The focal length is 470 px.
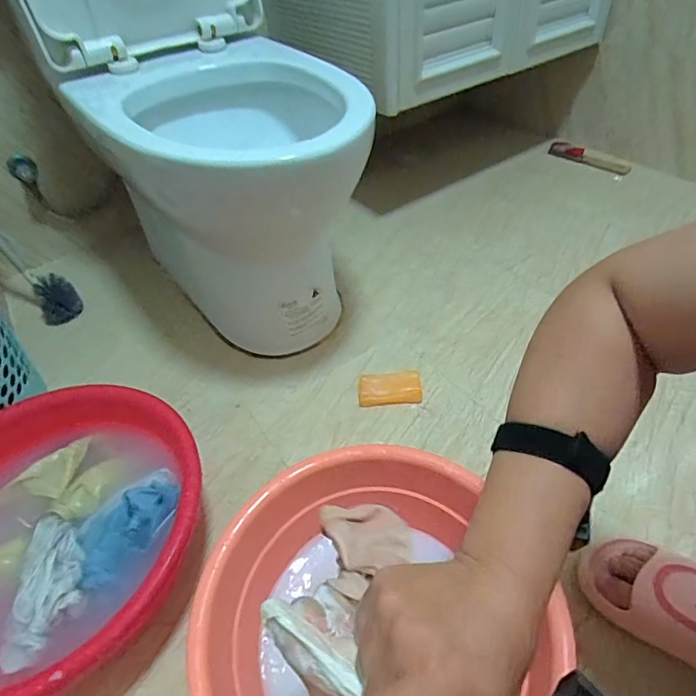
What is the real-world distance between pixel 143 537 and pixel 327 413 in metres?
0.308

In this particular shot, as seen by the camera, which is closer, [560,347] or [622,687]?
[560,347]

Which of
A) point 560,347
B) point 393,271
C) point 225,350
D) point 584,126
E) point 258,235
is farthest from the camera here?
point 584,126

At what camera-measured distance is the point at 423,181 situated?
1387 millimetres

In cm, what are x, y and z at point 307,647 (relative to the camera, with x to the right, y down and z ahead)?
(-2.5, 18.3, 28.6)

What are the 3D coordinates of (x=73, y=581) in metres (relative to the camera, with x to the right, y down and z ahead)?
(-0.299, 0.253, 0.509)

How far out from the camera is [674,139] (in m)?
1.122

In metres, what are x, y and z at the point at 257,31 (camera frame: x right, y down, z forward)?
(-0.158, -0.553, 0.819)

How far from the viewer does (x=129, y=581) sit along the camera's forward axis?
515mm

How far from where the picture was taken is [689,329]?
272 mm

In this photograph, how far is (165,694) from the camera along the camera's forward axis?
50.6 cm

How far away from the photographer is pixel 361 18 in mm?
911

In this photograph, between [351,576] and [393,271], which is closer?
[351,576]

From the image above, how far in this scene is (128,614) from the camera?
449 millimetres

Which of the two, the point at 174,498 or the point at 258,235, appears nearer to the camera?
the point at 174,498

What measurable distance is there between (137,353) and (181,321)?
0.097 meters

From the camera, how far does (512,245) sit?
1.016 metres

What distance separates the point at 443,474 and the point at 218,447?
355mm

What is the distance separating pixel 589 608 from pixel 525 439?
1.145 feet

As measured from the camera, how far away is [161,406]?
2.027ft

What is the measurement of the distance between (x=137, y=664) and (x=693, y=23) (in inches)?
58.17

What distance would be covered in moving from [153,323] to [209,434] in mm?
295

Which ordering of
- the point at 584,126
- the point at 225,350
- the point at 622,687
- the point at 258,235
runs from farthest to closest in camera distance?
the point at 584,126 > the point at 225,350 > the point at 258,235 > the point at 622,687
